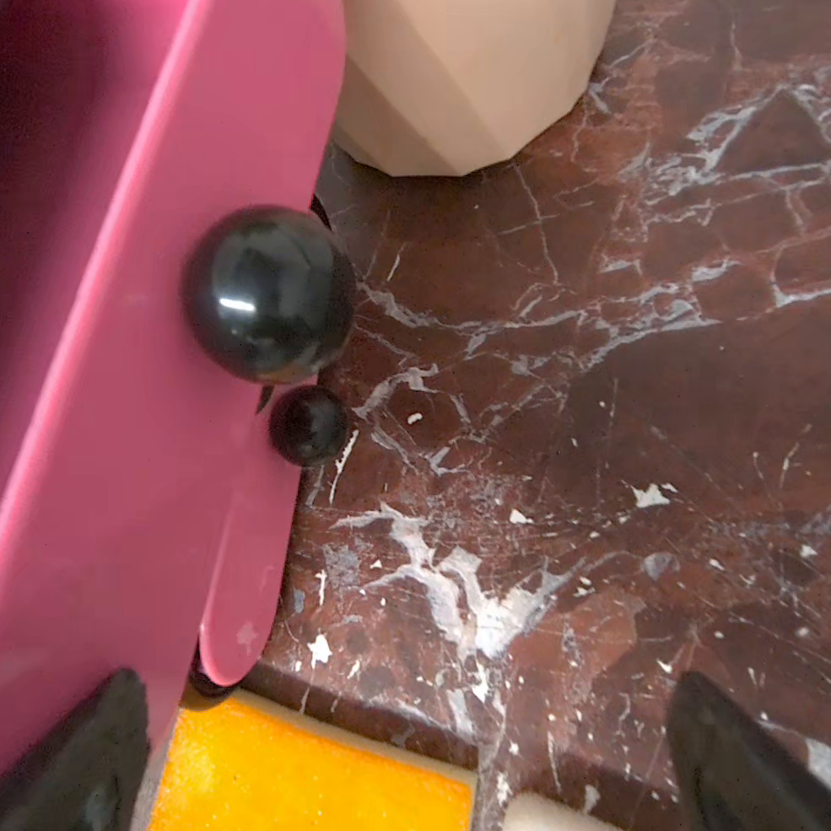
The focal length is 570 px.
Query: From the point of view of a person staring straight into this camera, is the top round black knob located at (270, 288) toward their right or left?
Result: right
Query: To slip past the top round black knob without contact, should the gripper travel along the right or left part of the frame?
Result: right
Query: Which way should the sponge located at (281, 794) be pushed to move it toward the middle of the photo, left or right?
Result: right
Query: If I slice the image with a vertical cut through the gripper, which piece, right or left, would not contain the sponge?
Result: right
